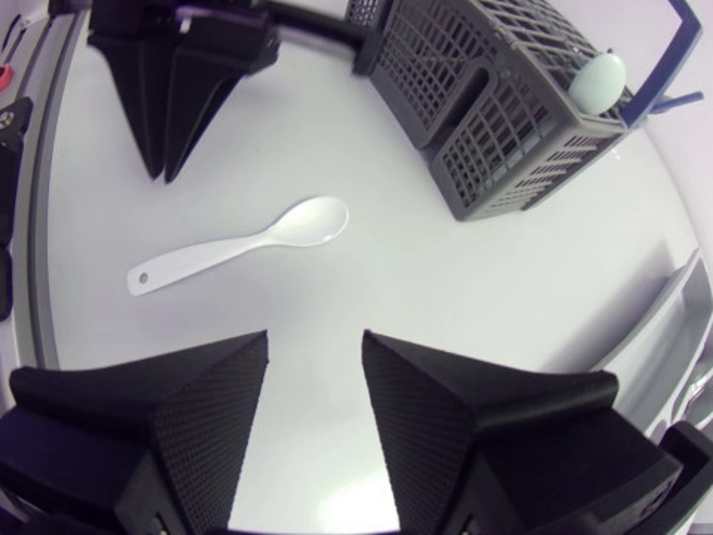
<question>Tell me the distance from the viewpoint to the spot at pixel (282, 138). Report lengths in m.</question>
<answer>0.211 m</answer>
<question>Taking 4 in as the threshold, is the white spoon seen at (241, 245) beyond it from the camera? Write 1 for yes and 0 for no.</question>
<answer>1</answer>
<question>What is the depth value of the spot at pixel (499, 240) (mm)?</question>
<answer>231 mm</answer>
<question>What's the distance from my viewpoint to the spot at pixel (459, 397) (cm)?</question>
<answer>6.3 cm</answer>
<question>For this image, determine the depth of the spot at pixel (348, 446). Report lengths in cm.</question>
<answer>16.3 cm</answer>
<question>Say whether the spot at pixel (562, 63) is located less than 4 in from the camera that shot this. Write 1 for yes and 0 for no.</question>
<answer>0</answer>
